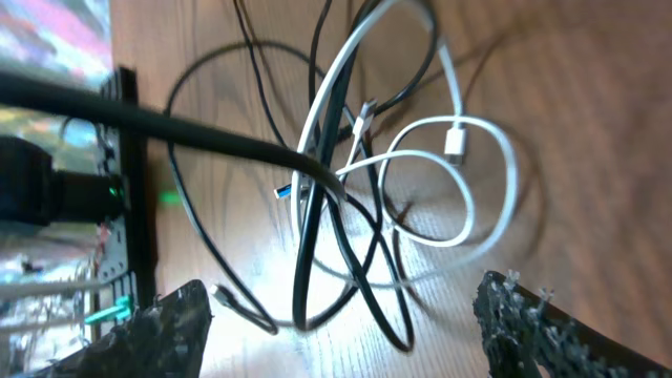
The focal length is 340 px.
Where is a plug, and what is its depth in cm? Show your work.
Location: (456, 137)
Edges: (454, 165), (456, 127)
Size in the image = √((456 - 454)² + (165 - 127)²) = 38 px
Actual size ≈ 2.4 cm
Depth = focal length · actual size / size in the image = 340 · 2.4 / 38 = 21.5 cm
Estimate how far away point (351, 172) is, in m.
0.266
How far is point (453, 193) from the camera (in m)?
0.220
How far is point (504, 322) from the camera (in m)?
0.080
